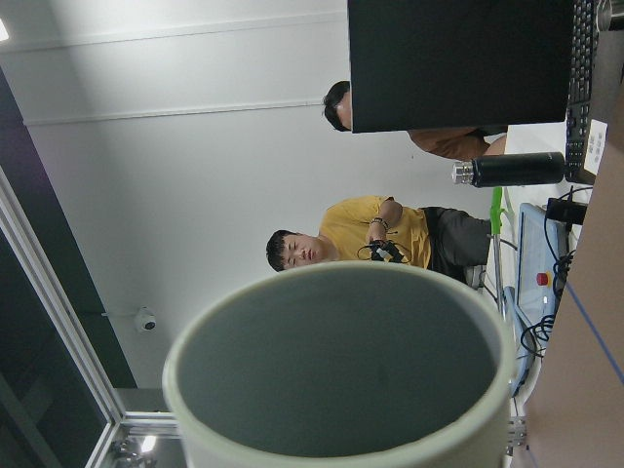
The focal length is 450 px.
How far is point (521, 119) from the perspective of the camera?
667mm

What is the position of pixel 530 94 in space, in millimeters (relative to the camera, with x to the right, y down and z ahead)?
(320, -202, 657)

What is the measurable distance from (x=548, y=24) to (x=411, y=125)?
0.761 feet

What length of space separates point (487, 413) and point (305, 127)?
2.613 meters

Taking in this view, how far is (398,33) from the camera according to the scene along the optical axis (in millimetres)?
645

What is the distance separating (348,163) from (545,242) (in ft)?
5.864

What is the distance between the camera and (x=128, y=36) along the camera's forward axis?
2.435m

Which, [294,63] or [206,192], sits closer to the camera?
[294,63]

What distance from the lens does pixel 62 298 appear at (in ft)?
2.725

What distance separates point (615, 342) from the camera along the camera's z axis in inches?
24.02

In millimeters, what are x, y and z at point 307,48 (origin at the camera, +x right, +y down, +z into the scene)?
(-25, -988, 2413)

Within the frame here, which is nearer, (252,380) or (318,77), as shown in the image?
(252,380)

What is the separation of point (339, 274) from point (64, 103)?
9.827ft

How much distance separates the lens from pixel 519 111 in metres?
0.664

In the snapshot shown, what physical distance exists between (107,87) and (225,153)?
75.5cm

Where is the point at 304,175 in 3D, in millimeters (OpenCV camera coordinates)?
(-47, -347, 2767)

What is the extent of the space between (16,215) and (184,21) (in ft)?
6.615

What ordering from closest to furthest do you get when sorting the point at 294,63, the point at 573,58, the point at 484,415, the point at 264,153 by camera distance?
the point at 484,415
the point at 573,58
the point at 294,63
the point at 264,153

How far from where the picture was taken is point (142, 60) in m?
2.499

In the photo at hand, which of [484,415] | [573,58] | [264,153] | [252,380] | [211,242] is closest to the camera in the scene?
[484,415]

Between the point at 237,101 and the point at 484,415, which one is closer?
the point at 484,415

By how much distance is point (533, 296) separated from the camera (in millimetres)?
1086

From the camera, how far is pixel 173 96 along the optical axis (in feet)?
8.464
